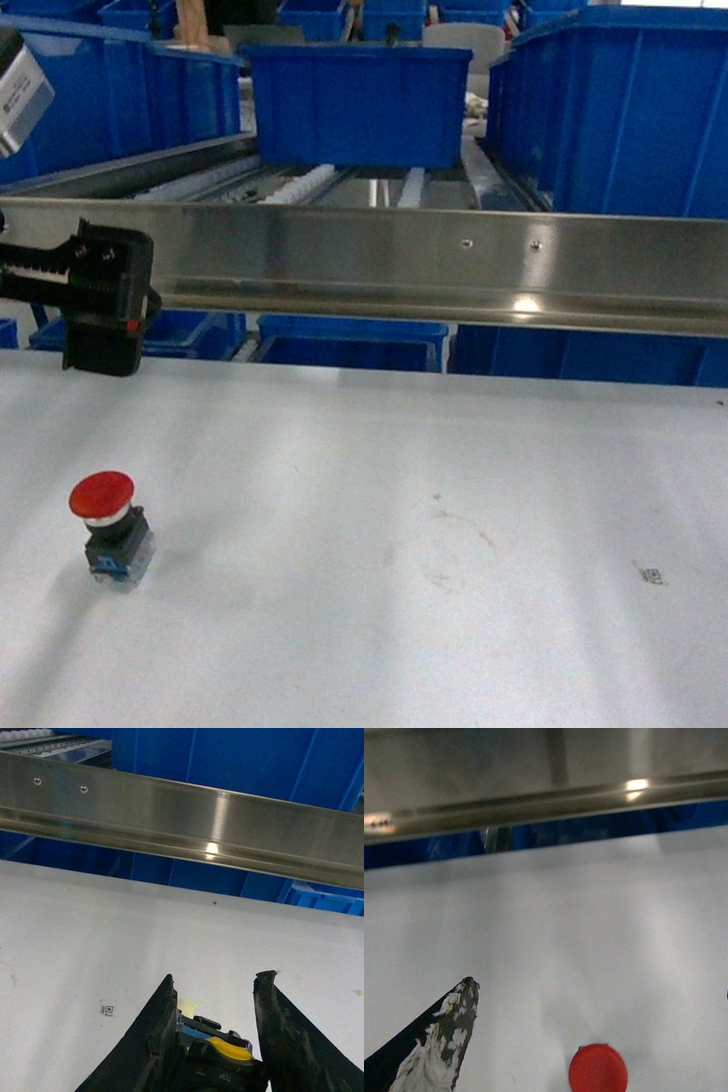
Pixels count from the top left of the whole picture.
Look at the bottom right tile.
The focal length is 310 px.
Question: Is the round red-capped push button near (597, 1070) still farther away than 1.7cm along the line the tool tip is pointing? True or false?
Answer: True.

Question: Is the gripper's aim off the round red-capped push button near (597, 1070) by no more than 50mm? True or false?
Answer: False.

